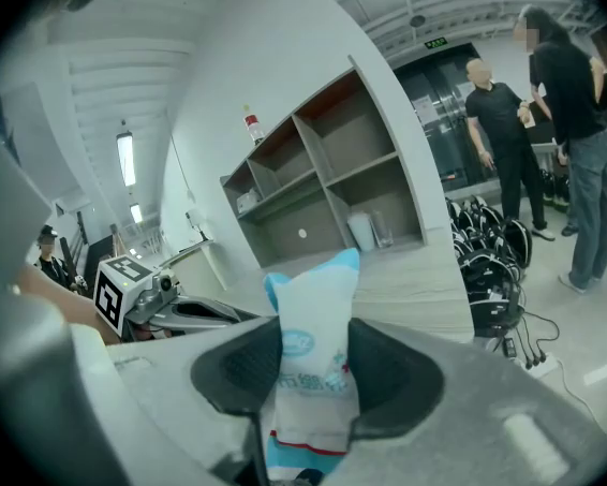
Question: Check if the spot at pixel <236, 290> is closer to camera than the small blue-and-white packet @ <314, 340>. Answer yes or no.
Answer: No.

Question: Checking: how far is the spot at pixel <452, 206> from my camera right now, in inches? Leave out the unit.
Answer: 47.9

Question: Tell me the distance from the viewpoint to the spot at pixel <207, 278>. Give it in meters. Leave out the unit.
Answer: 1.204

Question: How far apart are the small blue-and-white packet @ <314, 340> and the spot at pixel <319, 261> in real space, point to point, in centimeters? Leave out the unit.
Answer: 61.2

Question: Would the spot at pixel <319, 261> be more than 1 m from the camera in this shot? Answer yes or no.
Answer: No.

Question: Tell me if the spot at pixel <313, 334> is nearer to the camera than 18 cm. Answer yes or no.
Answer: Yes.

